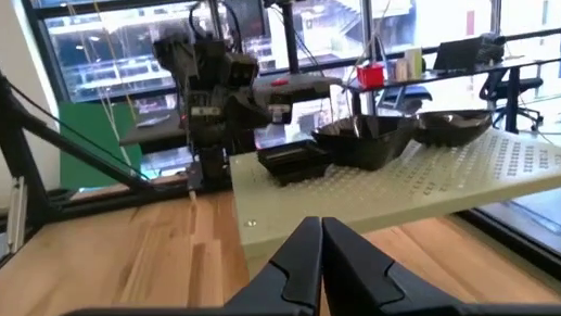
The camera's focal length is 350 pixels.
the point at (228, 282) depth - 45.7 centimeters
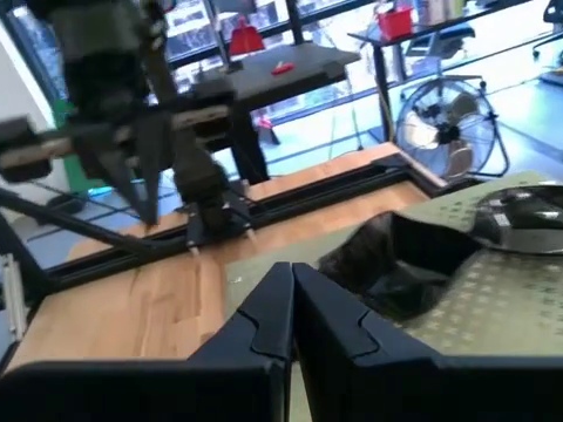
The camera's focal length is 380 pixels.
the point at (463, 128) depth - 206.7 centimeters
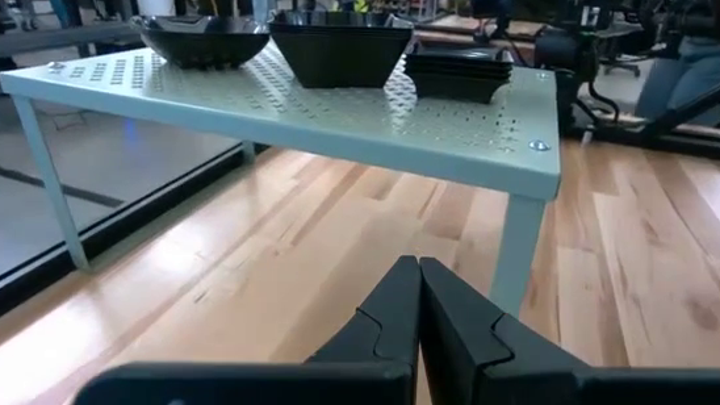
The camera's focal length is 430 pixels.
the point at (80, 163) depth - 250.2 centimeters
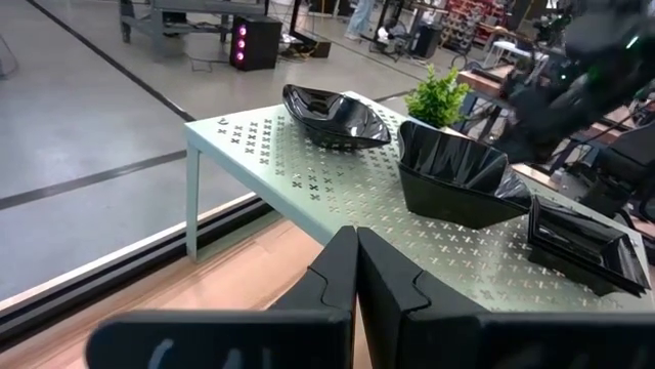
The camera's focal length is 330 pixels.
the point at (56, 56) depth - 273.1 centimeters
